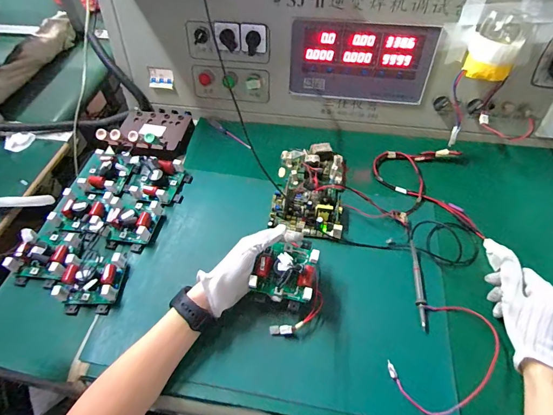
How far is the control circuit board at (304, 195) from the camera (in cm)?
60.1
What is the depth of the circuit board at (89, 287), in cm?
51.4
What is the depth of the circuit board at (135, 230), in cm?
57.0
